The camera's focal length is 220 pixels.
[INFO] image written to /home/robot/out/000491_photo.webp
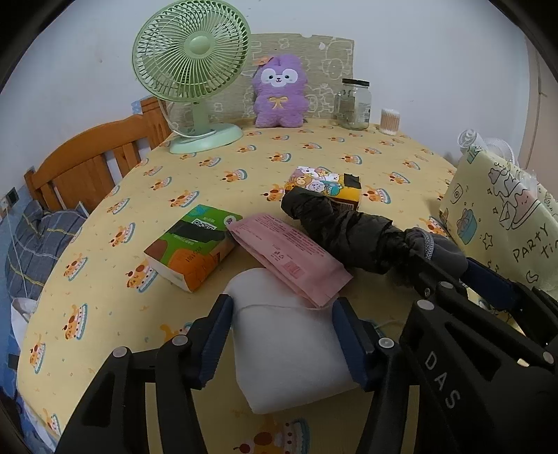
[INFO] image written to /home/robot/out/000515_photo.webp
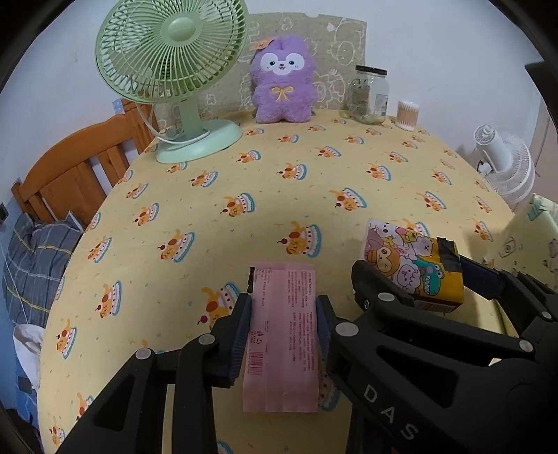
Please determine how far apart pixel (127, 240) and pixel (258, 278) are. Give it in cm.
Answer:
17.4 cm.
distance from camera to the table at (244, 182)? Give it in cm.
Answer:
25.2 cm.
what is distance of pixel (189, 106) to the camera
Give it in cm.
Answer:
29.4 cm.
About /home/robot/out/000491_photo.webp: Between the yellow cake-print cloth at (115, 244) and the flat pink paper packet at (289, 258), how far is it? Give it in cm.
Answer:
19.5 cm.
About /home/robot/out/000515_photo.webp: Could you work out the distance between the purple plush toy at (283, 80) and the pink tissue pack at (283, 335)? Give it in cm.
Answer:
43.8 cm.
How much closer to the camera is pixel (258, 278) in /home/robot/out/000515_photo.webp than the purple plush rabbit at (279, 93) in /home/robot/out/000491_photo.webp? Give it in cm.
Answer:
29.1 cm.
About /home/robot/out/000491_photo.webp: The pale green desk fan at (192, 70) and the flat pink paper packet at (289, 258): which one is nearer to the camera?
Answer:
The flat pink paper packet.
